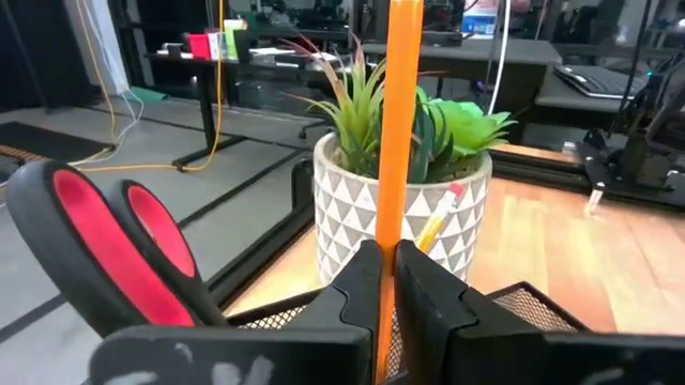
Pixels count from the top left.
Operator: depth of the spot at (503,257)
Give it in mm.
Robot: It's about 354 mm away.
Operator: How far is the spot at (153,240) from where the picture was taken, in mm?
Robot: I'd say 123 mm.
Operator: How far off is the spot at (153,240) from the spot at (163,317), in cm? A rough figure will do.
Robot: Straight line: 3 cm.
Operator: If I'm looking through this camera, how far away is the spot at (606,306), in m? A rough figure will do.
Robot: Depth: 0.30 m.
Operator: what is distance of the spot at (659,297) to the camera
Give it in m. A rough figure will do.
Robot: Looks like 0.31 m.
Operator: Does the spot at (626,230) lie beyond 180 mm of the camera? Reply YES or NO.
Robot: YES.
